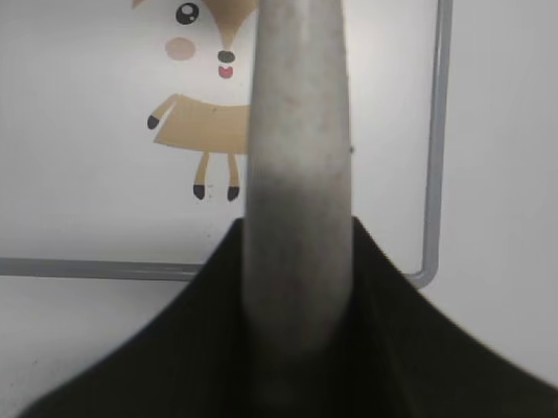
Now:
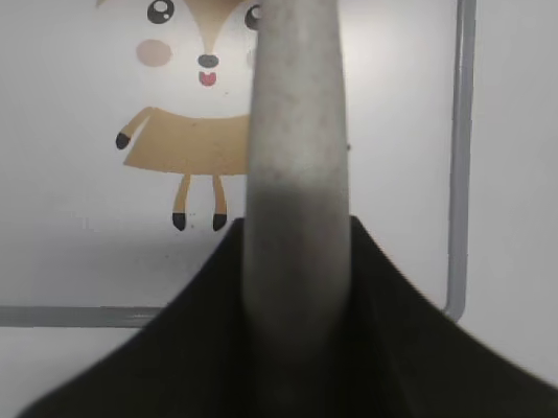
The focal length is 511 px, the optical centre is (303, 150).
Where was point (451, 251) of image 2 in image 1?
[427, 222]
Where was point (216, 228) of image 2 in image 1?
[230, 198]
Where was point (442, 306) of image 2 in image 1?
[418, 268]
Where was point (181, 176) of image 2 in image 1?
[201, 153]
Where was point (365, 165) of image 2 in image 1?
[356, 148]
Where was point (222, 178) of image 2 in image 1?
[235, 156]
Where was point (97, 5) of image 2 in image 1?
[132, 8]
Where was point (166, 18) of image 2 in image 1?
[192, 19]
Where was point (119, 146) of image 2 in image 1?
[150, 127]
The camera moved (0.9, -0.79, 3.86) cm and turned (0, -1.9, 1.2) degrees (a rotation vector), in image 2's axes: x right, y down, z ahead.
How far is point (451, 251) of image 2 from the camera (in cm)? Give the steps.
Match in image 1: (427, 222)
Lens distortion: small
Without the rotation = (427, 222) rotated by (0, 1.9, -1.2) degrees = (447, 220)
Disparity in y = 220 - 251 = -31 px
Pixels from centre = 220 - 150 = 70 px
Depth = (focal length * move down - pixels from centre * move ahead) / disparity = (511 * (-0.79) - 70 * 3.86) / (-31) = (-403.69 - 270.2) / (-31) = -673.89 / (-31) = 21.7 cm
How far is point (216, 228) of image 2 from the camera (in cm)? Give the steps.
Match in image 1: (230, 198)
Lens distortion: small
Without the rotation = (230, 198) rotated by (0, 1.9, -1.2) degrees = (248, 199)
Disparity in x = 248 - 216 = 32 px
Pixels from centre = 248 - 303 = -55 px
Depth = (focal length * move right - pixels from centre * move ahead) / disparity = (511 * 0.9 - (-55) * 3.86) / 32 = (459.9 - (-212.3)) / 32 = 672.2 / 32 = 21.0 cm
